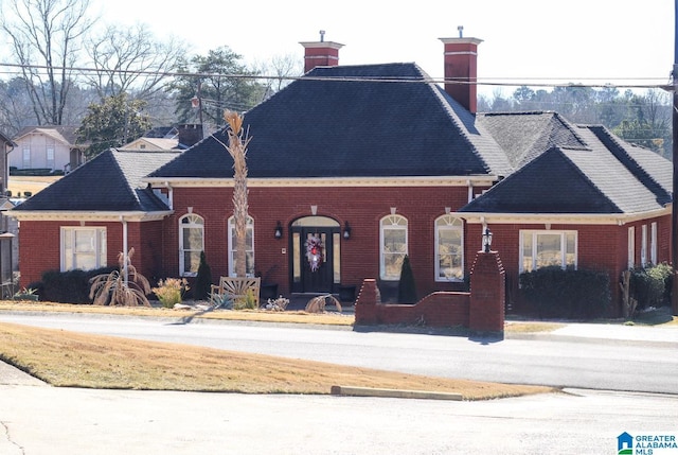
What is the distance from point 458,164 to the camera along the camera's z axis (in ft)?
116

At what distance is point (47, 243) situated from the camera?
38.2 metres

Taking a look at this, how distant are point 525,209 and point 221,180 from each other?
1001 cm

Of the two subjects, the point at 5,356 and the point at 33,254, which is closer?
the point at 5,356

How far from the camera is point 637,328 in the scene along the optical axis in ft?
92.0

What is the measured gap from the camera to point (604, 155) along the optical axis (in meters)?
38.7

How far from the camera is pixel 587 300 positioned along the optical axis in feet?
103

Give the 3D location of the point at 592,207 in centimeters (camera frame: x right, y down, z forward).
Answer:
(671, -53, 3206)

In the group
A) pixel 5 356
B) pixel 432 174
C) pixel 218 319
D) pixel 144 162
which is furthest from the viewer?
pixel 144 162

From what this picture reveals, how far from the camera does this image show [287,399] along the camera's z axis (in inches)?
671

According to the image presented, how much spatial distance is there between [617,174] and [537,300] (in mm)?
6369

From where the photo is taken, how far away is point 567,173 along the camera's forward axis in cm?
3331

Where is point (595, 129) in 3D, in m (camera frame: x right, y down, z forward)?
(9.04, -3.43, 42.69)

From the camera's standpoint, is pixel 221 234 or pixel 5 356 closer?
pixel 5 356

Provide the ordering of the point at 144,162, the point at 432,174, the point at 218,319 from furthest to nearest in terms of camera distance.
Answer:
the point at 144,162 > the point at 432,174 > the point at 218,319

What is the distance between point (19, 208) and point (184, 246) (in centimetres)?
528

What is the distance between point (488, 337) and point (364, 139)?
43.1 ft

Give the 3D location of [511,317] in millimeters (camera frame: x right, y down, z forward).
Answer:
(4517, 2363, 31828)

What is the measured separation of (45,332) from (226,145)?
17.9 metres

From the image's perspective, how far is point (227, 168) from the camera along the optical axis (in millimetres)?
37938

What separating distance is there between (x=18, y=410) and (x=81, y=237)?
2409 centimetres

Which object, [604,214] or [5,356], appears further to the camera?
[604,214]

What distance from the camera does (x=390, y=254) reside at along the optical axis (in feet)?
119
